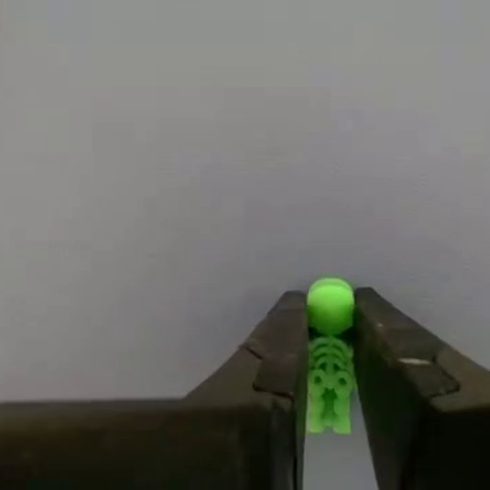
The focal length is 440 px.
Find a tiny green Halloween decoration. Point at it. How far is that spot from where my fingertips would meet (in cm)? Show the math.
Where the fingertips would meet: pixel (327, 318), depth ≈ 10.9 cm
Tiny green Halloween decoration: pixel (330, 302), depth ≈ 9.6 cm
Forward = object depth − fingertip depth = 9.6 − 10.9 = -1.3 cm
Right of the fingertips ≈ -0.1 cm
Down from the fingertips ≈ -0.6 cm
Total distance = √(forward² + right² + down²) = √((-1.3)² + (-0.1)² + (-0.6)²) = 1.4 cm
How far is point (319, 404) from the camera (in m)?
0.097
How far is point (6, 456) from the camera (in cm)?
3.6
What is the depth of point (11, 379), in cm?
10.2
